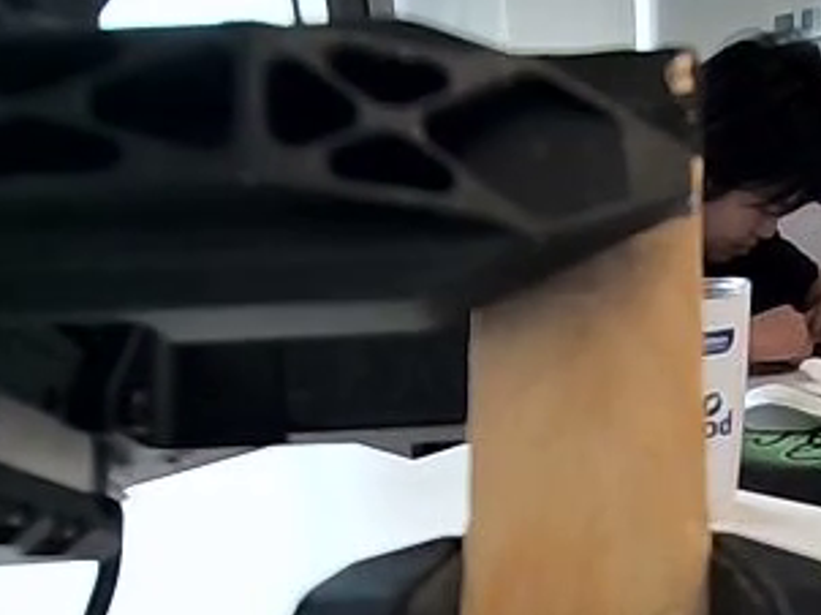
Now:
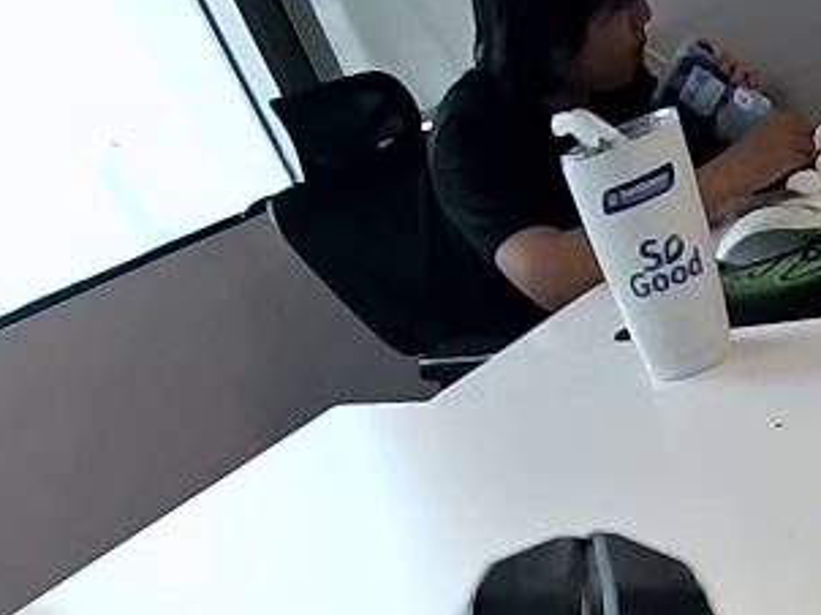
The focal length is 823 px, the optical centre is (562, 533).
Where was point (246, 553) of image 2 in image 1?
[196, 561]
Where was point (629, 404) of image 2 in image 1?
hidden
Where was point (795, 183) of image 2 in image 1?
[808, 367]
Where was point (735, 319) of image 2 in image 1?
[741, 481]
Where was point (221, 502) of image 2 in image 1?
[177, 494]
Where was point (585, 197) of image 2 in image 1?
hidden
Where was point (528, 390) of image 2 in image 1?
hidden
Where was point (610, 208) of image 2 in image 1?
hidden
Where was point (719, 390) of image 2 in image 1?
hidden
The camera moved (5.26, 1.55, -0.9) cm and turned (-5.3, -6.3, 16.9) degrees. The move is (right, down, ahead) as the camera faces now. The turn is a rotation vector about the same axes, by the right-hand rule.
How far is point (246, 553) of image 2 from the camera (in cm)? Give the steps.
In image 1: (196, 561)
Lens distortion: small
With the camera's turn undone = (196, 561) rotated by (5.3, 6.3, -16.9) degrees = (312, 574)
Disparity in x = 312 - 246 = 66 px
Pixels from centre = 312 - 562 = -250 px
Depth = (focal length × move right - pixels from centre × move ahead) / disparity = (823 × 5.26 - (-250) × (-0.9)) / 66 = (4328.98 - 225) / 66 = 4103.98 / 66 = 62.2 cm
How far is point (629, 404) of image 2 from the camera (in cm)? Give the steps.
In image 1: hidden, so can't triangulate
Depth ≈ 59.6 cm
